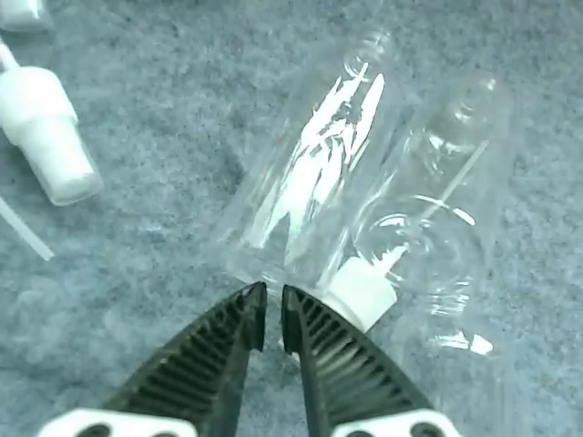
the spot at column 567, row 275 camera depth:
7 inches
the spot at column 291, row 42 camera depth:
7 inches
the spot at column 107, row 303 camera depth:
5 inches
the spot at column 345, row 46 camera depth:
7 inches
the spot at column 544, row 256 camera depth:
7 inches
the spot at column 219, row 35 camera depth:
7 inches
the spot at column 298, row 242 observed depth:
6 inches
3D distance between the spot at column 567, row 275 and the spot at column 107, row 303:
7 inches
